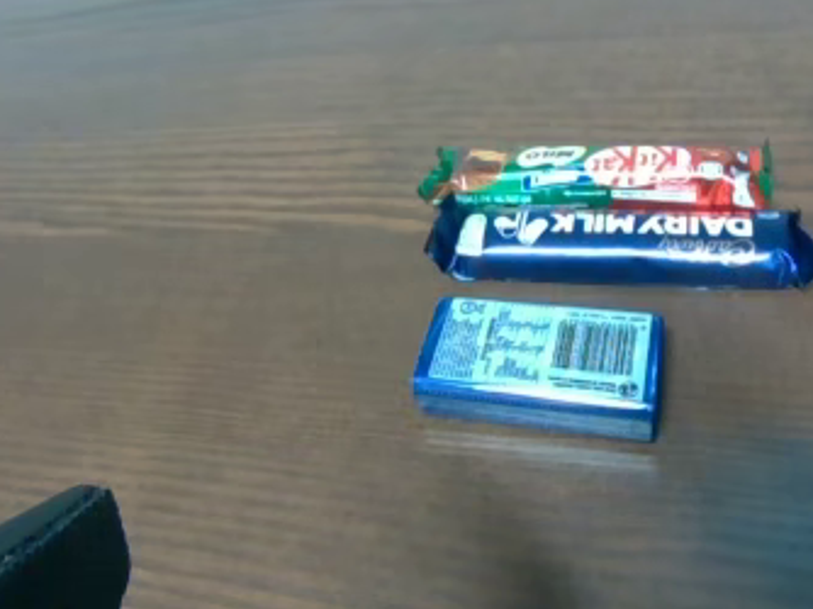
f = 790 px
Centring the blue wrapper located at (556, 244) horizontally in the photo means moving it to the left.
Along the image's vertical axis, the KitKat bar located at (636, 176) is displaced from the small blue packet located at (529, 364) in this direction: up.
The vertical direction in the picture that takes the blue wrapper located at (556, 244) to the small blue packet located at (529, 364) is down.
